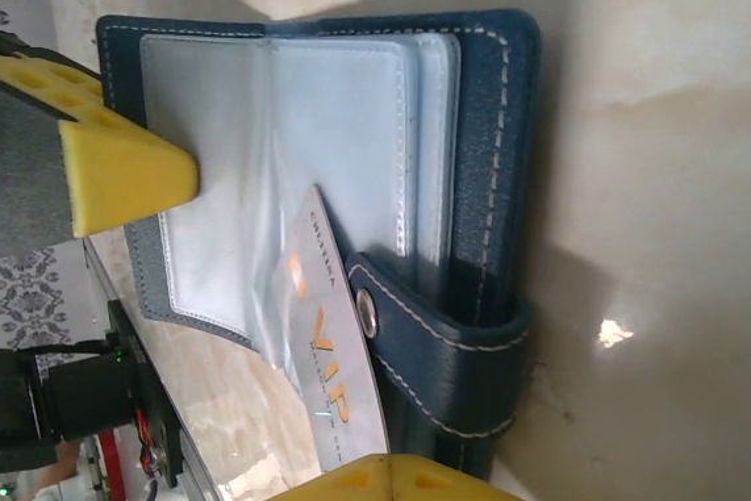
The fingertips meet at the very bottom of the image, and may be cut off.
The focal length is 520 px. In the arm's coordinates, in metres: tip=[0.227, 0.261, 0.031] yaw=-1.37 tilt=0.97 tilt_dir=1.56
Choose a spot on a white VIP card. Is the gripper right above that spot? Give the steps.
White VIP card: at (324, 346)
Spot straight below the gripper: (478, 444)
Error right in the picture ≈ -0.036 m
Error up in the picture ≈ 0.012 m
Picture right, in the arm's axes = (cos(yaw), sin(yaw)) = (cos(-1.37), sin(-1.37)) = (0.199, -0.980)
Picture up, in the arm's axes = (-sin(yaw), cos(yaw)) = (0.980, 0.199)
Move = error right × picture right + error up × picture up = -0.036 × (0.199, -0.980) + 0.012 × (0.980, 0.199) = (0.005, 0.038) m
Goal = tip + move = (0.227, 0.261) + (0.005, 0.038) = (0.232, 0.299) m
Distance to move = √(0.005² + 0.038²) = 0.038 m
Lined up (within 0.02 m)? 0.038 ≥ 0.02, so no
